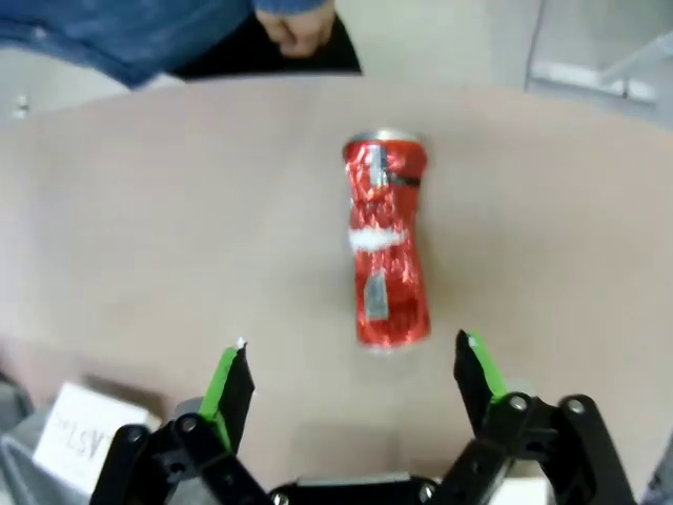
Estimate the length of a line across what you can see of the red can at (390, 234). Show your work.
True span ≈ 13.1 cm
Edge pixels: (382, 129), (399, 346)
Span in pixels = √((399 − 382)² + (346 − 129)²) = 218 px
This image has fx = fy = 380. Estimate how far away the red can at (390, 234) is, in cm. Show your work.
Depth = focal length × true span / span in pixels = 380 × 13.1 / 218 = 22.8 cm
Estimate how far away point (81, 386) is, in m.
0.360
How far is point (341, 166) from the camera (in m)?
0.268
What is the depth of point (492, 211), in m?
0.252
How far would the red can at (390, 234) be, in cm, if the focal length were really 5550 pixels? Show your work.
Depth = focal length × true span / span in pixels = 5550 × 13.1 / 218 = 333.5 cm
